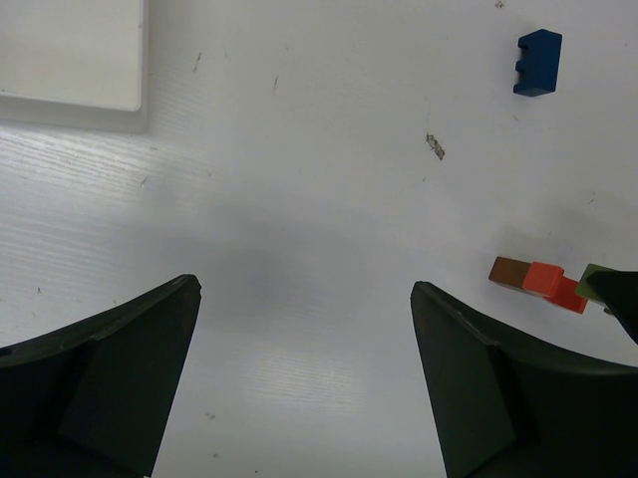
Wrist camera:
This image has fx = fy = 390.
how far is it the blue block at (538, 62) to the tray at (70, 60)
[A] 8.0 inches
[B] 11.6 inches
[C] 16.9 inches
[C]
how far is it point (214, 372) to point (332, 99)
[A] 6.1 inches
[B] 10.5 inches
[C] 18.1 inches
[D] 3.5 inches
[B]
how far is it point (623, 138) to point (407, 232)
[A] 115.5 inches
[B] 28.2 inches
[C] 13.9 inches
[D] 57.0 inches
[C]
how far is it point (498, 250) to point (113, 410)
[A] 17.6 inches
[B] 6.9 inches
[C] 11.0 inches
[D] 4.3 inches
[A]
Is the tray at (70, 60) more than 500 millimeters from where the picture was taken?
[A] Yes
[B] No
[B]
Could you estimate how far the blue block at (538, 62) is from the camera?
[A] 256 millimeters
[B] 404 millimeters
[B]
